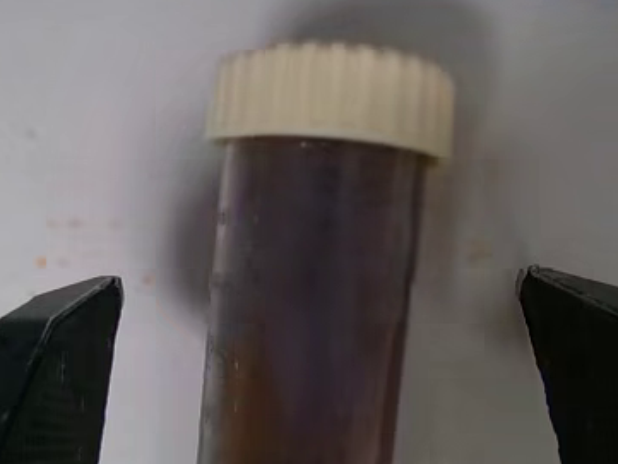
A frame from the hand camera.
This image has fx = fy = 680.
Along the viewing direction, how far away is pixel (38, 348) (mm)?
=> 69
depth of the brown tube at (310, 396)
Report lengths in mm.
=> 89
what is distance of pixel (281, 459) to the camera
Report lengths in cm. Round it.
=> 9
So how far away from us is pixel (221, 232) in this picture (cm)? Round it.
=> 10
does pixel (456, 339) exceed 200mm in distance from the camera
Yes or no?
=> No
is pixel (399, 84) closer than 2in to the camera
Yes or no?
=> No
